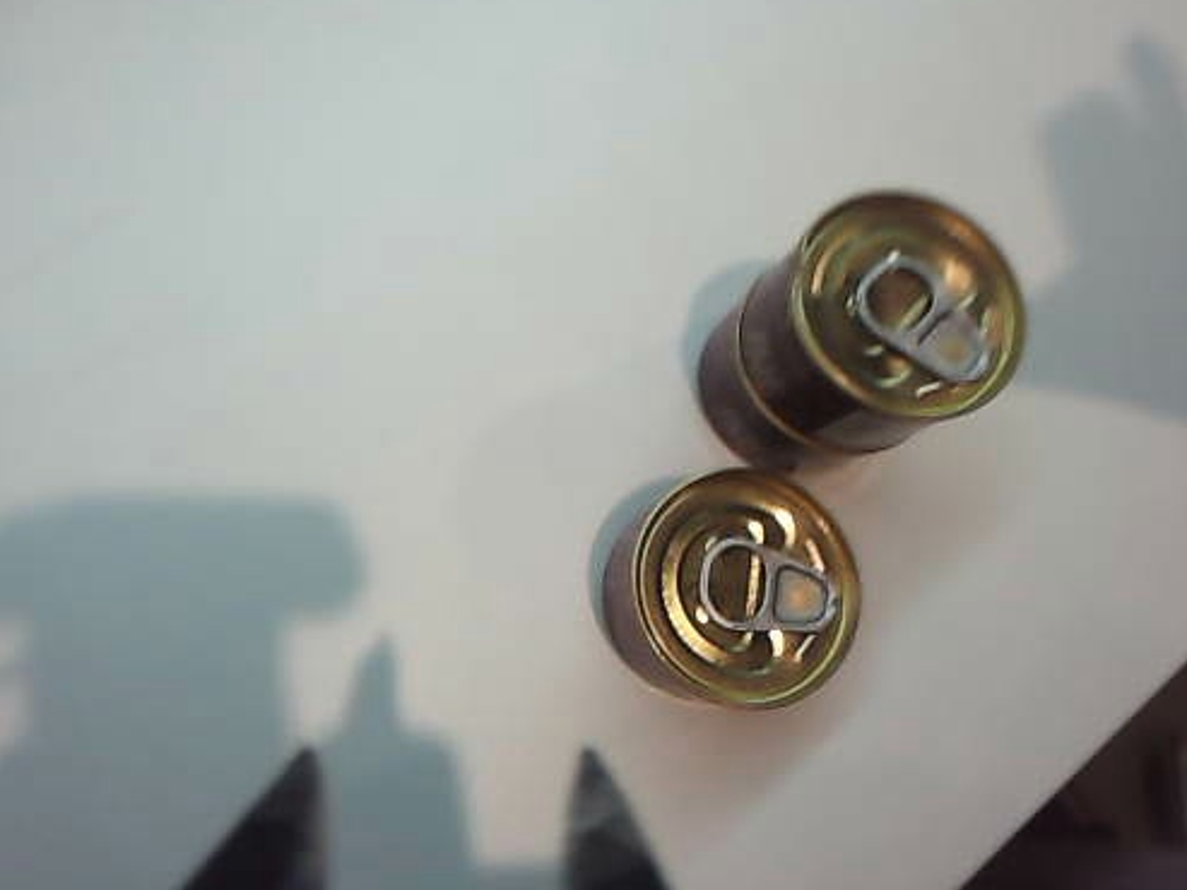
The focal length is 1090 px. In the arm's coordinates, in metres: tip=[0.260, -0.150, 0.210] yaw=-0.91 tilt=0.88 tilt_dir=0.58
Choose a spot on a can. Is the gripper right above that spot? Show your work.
Can: pixel (730, 602)
Spot straight below the gripper: (431, 779)
Error right in the image ≈ 0.066 m
Error up in the image ≈ 0.039 m
Image right, in the arm's axes = (cos(yaw), sin(yaw)) = (cos(-0.91), sin(-0.91)) = (0.614, -0.790)
Image up, in the arm's axes = (-sin(yaw), cos(yaw)) = (0.790, 0.614)
Move = error right · image right + error up · image up = 0.066 · (0.614, -0.790) + 0.039 · (0.790, 0.614) = (0.071, -0.028) m
Goal = tip + move = (0.260, -0.150) + (0.071, -0.028) = (0.331, -0.178) m
Length of the move = √(0.071² + (-0.028)²) = 0.076 m
Lined up (within 0.02 m)? 0.076 ≥ 0.02, so no
